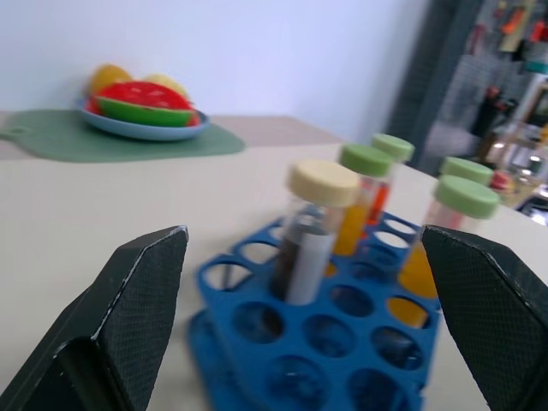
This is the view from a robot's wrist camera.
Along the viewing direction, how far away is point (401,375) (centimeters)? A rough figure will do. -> 15 centimeters.
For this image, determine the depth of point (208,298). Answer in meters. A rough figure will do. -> 0.18 meters.
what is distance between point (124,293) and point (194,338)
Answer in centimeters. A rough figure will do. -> 14 centimeters.
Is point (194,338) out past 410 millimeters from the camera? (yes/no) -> No.
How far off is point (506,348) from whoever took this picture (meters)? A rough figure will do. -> 0.07 meters.
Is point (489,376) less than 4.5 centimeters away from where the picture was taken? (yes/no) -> No.
